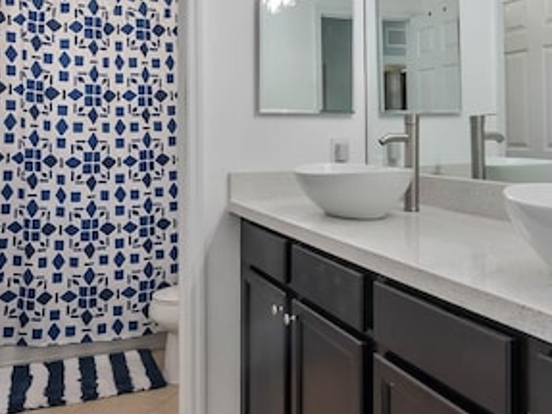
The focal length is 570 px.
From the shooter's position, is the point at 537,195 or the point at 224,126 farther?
the point at 224,126

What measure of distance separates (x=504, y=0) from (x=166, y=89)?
6.49 ft

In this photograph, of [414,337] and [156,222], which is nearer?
[414,337]

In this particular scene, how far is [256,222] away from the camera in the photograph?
191 cm

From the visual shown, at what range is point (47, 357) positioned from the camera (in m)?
3.09

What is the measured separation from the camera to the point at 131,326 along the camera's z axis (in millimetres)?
3178

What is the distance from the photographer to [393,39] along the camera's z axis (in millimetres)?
2174

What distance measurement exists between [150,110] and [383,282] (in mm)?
2198

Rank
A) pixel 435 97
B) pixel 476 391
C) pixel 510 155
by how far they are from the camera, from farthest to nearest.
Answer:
pixel 435 97
pixel 510 155
pixel 476 391

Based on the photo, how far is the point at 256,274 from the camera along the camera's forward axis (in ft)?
6.44

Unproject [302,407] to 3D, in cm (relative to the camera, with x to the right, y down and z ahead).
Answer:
(8, 54, 166)

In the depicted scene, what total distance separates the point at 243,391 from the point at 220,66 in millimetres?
1176

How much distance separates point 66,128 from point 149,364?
126 centimetres

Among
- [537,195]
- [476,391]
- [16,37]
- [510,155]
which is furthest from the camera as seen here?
[16,37]

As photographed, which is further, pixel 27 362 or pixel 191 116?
pixel 27 362

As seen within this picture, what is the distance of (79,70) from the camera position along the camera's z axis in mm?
2953

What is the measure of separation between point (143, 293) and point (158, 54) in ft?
4.21

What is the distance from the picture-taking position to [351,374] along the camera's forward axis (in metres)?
1.36

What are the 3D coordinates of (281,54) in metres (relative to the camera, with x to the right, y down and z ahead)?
(0.02, -0.58, 2.12)

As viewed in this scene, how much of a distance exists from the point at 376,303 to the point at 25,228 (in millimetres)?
2239

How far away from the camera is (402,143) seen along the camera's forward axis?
80.5 inches

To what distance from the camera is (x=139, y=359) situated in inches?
122

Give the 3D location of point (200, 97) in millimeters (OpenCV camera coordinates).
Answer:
(-263, -395, 2009)
